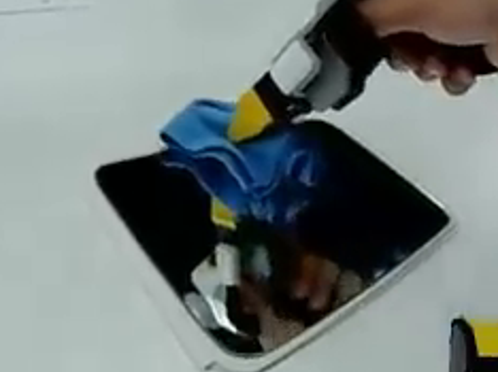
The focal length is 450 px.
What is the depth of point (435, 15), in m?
0.20
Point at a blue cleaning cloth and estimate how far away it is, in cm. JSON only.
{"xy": [264, 175], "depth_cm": 28.4}
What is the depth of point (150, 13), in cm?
62.1
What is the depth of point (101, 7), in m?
0.61
